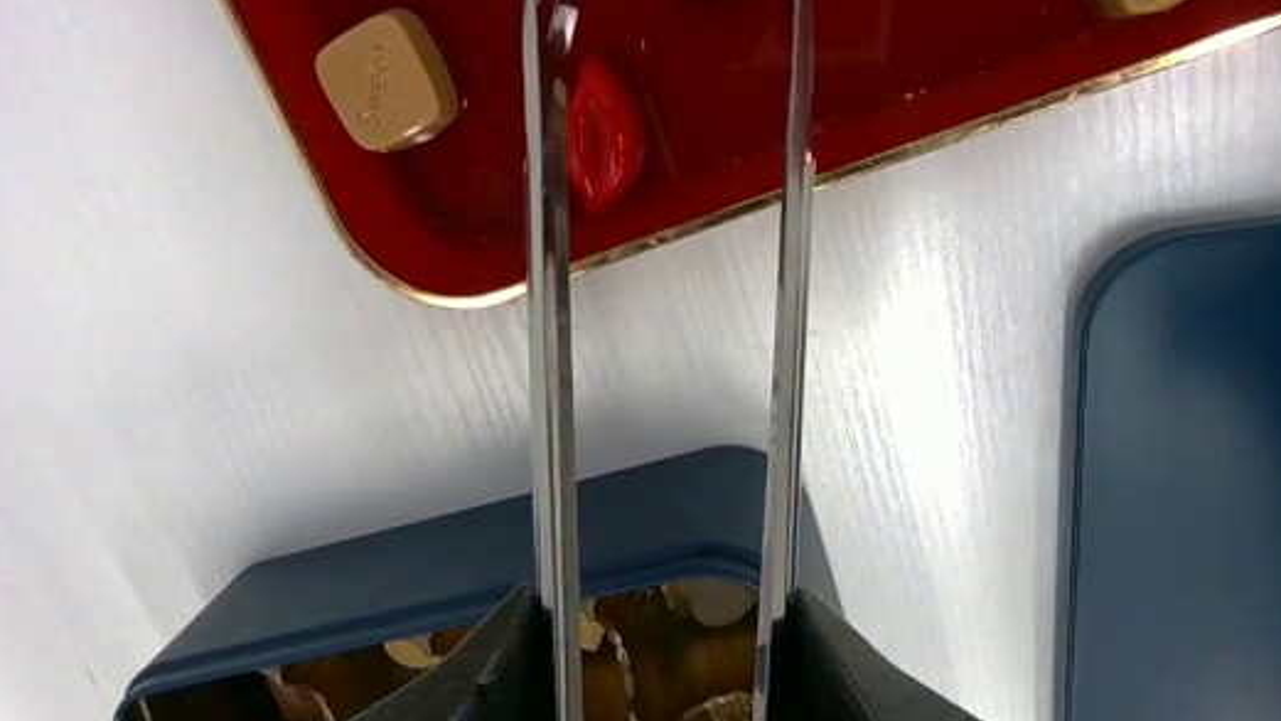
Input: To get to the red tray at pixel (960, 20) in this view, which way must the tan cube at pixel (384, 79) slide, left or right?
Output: right
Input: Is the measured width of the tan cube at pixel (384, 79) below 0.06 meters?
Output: yes
